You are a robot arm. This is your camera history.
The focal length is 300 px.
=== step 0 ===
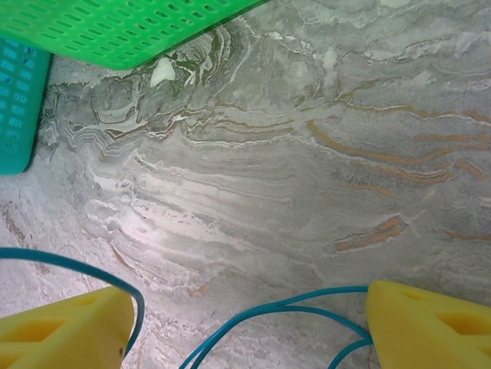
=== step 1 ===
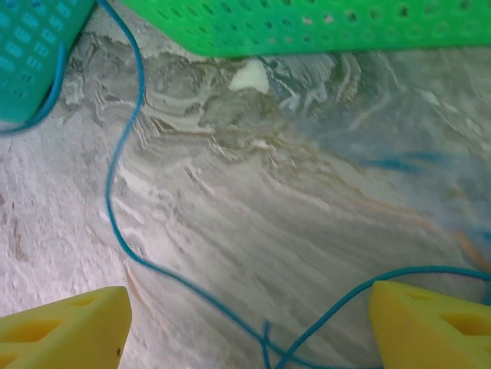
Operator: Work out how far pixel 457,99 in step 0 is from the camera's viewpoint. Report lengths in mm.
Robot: 94
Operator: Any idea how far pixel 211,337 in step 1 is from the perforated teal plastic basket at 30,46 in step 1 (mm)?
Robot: 207
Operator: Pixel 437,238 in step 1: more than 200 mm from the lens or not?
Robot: No
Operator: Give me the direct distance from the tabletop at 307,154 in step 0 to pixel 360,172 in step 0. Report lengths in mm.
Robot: 22
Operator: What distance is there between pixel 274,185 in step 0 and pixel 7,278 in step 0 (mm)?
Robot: 259
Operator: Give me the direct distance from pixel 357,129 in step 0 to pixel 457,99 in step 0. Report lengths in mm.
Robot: 31
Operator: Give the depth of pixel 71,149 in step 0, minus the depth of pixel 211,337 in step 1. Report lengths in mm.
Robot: 112
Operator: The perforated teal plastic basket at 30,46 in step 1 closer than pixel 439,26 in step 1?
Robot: No
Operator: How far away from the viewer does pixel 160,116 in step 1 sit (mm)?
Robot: 162
